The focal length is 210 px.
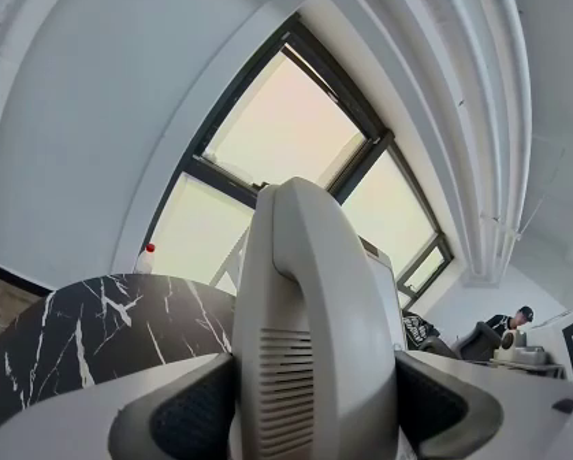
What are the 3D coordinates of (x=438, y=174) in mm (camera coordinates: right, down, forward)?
(1046, -416, 1212)

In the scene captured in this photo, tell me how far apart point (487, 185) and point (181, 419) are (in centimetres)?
178.4

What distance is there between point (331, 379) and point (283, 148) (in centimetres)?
121.9

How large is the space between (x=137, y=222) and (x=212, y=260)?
0.611m

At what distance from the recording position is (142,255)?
2.157ft

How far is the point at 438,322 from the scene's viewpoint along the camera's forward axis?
8.490 ft

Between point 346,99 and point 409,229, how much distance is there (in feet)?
4.607

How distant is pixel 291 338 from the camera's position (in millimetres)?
93

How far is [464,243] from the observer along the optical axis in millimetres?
1892

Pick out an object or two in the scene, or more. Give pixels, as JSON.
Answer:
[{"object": "handset", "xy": [312, 356]}]

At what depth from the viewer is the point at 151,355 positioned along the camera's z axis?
1.044 feet

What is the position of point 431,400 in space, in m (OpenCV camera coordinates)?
(0.056, 0.067, 0.054)

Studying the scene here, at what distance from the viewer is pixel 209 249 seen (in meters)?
1.258

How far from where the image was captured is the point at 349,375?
64mm

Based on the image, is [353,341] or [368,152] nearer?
[353,341]

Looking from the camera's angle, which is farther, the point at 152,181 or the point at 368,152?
the point at 368,152

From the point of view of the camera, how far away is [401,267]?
212.3 cm

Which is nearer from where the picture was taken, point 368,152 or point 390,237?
point 368,152
